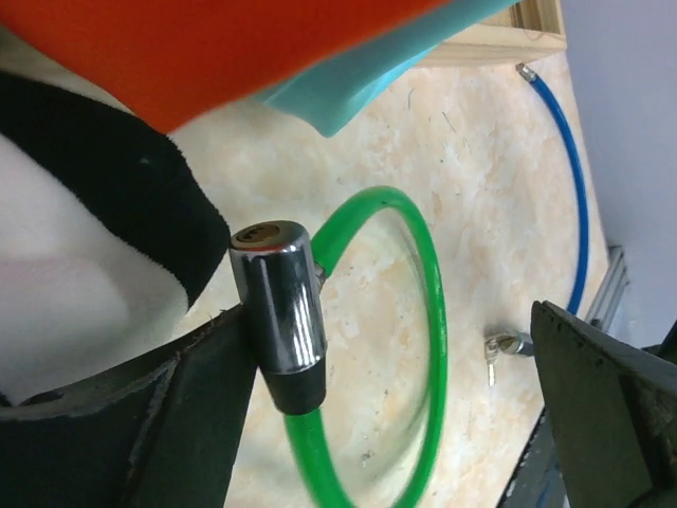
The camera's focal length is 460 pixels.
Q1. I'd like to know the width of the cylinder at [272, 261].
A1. 2.1 cm.

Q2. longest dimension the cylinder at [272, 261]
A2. 6.0 cm.

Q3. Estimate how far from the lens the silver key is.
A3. 42.0 cm.

